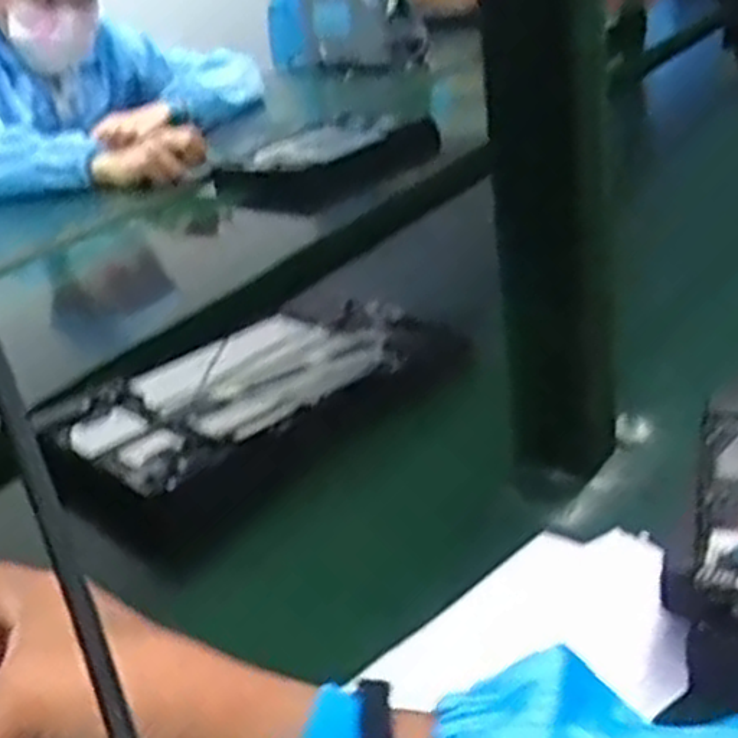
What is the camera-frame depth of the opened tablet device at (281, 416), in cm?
66.2
